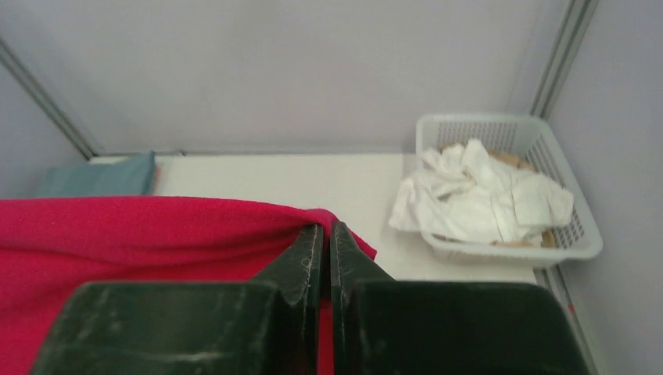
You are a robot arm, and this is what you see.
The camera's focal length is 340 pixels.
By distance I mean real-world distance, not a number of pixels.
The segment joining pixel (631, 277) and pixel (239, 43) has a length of 77cm.
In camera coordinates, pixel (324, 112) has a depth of 80cm.
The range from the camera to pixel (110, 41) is 74cm.
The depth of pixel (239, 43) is 70cm.
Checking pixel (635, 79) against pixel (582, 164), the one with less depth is pixel (635, 79).
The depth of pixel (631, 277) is 45cm.
